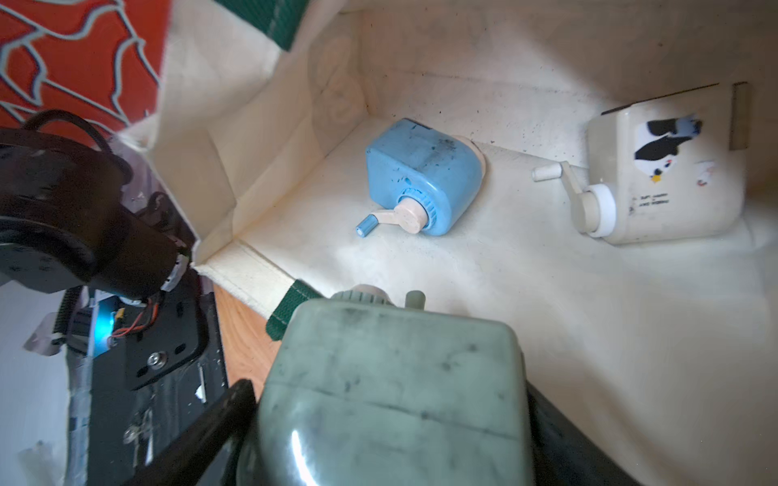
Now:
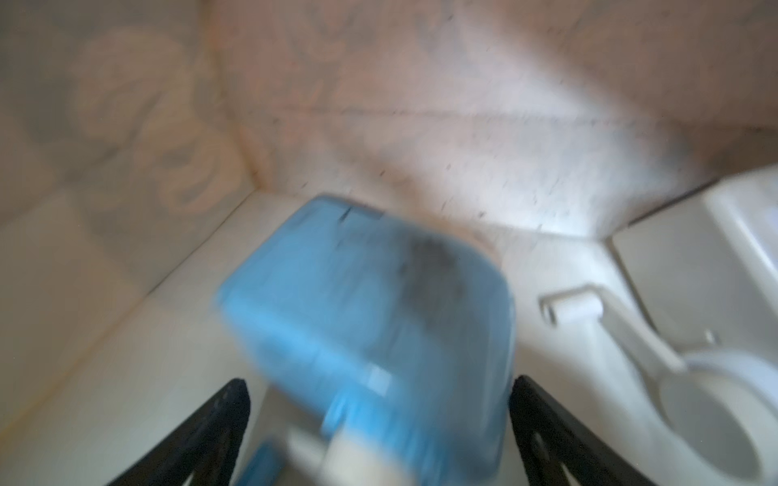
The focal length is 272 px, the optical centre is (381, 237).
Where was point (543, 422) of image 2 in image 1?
on the gripper
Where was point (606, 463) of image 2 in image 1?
on the gripper
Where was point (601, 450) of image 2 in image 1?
on the gripper
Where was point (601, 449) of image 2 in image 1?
on the gripper
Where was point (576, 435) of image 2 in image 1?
on the gripper
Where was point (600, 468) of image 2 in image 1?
on the gripper
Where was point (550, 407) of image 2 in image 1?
on the gripper
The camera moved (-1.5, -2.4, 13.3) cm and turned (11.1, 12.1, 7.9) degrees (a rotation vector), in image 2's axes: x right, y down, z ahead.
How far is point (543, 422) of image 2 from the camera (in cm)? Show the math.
In image 1: it moves with the camera, so can't triangulate
Depth ≈ 8.0 cm
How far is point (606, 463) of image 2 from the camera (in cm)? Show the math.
In image 1: it moves with the camera, so can't triangulate
Depth ≈ 6.1 cm
